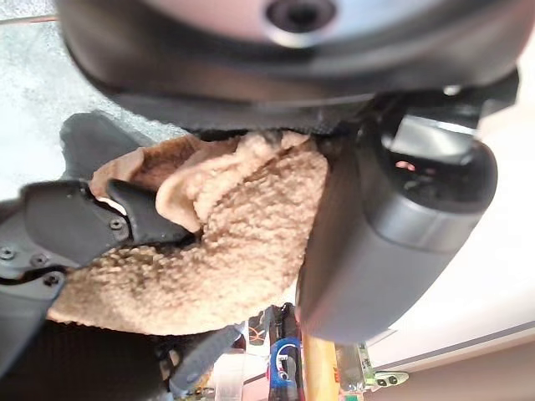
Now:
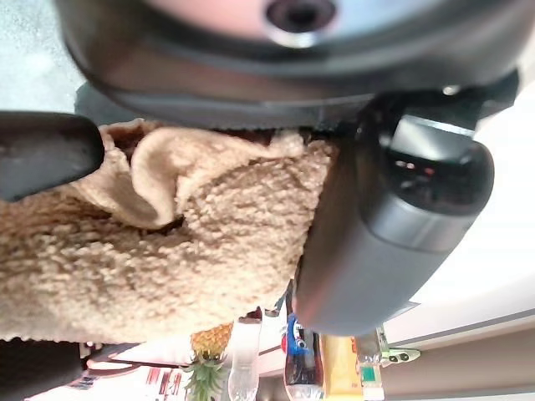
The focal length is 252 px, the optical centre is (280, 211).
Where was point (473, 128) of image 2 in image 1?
on the gripper
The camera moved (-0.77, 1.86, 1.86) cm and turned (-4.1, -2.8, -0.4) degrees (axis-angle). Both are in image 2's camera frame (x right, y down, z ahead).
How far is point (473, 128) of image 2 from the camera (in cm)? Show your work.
Same point in image 1: it moves with the camera, so can't triangulate
Depth ~ 5.2 cm
